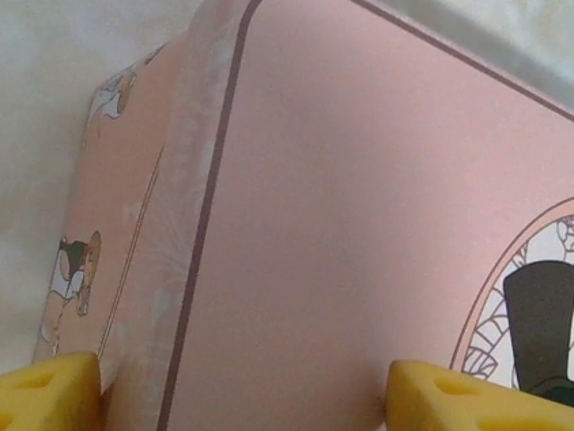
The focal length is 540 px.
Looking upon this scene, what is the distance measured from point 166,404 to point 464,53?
0.085m

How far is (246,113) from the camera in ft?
0.264

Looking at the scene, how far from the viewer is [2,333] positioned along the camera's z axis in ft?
0.452

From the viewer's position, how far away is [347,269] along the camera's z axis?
9.2 centimetres

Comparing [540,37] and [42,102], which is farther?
[540,37]

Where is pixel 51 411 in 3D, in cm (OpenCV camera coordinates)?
(-3.2, 2.6, 7.0)

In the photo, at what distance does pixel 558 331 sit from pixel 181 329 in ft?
0.306

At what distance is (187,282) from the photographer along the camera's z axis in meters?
0.076

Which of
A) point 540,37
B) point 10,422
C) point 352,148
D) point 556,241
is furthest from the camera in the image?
point 540,37

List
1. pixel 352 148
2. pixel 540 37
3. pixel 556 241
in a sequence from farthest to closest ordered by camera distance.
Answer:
pixel 540 37, pixel 556 241, pixel 352 148

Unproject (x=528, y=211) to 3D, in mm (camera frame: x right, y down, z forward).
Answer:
(52, -1, 119)

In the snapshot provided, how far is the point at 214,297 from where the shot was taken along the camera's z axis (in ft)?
0.257

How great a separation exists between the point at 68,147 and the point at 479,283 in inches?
4.35

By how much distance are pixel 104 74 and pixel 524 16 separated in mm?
214

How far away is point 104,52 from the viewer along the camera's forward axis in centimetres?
15.0

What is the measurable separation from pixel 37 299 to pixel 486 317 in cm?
11.3

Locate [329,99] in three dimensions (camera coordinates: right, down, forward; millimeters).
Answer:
(7, -19, 89)

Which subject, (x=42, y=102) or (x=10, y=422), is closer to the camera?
(x=10, y=422)

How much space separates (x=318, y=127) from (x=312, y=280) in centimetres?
2.5

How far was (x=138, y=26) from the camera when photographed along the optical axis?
156 millimetres

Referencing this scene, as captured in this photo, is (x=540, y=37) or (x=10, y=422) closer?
(x=10, y=422)

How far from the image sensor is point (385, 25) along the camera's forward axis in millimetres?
96

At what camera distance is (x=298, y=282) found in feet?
0.283
